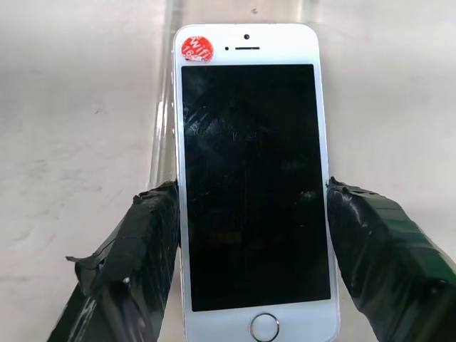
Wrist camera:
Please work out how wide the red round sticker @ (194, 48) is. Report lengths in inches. 0.4 in
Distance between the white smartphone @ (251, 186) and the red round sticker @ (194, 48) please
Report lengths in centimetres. 5.4 cm
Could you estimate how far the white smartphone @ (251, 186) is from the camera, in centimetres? 9.8 cm
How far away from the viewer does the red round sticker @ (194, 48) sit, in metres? 0.101 m
